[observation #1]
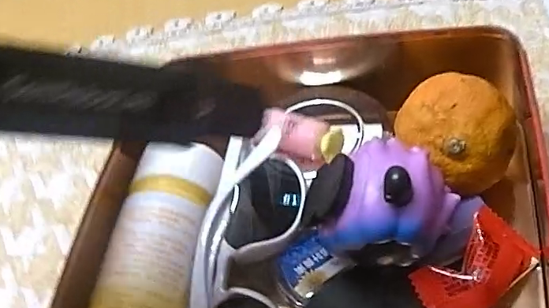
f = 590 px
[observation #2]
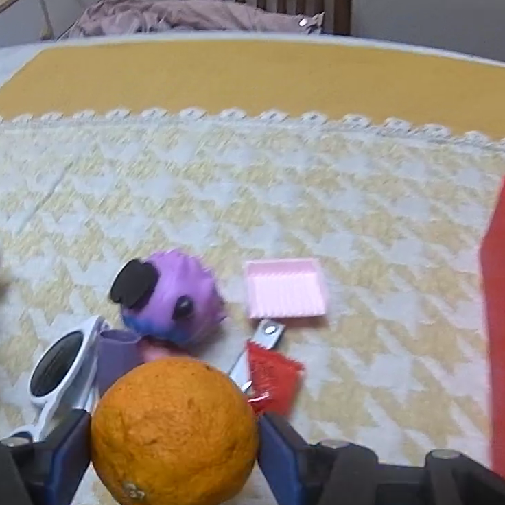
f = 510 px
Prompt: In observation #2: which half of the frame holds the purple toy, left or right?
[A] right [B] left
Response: [B] left

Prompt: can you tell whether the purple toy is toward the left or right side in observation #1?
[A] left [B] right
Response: [B] right

